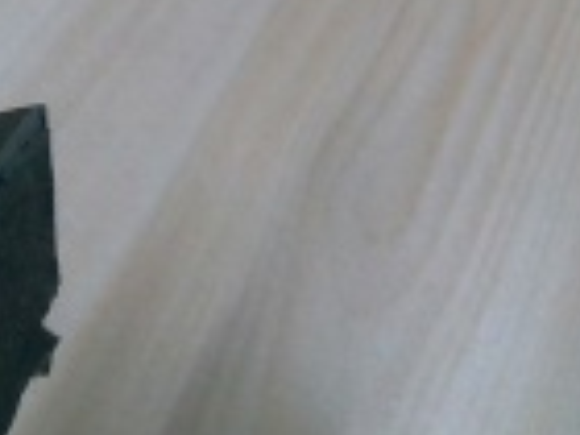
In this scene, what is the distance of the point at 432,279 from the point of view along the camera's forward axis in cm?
15.8

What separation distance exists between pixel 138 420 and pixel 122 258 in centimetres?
2.4

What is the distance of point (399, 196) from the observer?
16.3 cm

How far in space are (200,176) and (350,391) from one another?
42 mm

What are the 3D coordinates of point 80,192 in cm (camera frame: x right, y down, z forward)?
(-3.3, -0.4, 14.2)

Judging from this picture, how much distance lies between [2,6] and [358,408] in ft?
0.29

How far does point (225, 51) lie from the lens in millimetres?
163

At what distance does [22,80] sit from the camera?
14.7 cm

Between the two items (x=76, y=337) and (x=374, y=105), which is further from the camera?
(x=374, y=105)

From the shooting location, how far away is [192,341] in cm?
13.9

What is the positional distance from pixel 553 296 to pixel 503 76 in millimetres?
47

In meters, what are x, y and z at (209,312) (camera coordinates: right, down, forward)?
(-0.013, 0.014, 0.142)

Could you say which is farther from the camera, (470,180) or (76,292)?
(470,180)

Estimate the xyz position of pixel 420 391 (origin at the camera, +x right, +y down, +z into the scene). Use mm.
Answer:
(21, 27, 149)

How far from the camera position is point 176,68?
6.22 inches

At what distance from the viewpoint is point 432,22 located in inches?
7.23

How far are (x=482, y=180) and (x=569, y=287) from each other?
0.03 meters

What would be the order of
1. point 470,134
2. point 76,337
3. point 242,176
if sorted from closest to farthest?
1. point 76,337
2. point 242,176
3. point 470,134

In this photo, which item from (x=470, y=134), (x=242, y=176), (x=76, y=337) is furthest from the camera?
(x=470, y=134)

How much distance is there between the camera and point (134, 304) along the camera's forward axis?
0.14 meters

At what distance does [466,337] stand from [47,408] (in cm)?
6.9

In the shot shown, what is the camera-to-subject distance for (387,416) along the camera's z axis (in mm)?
145
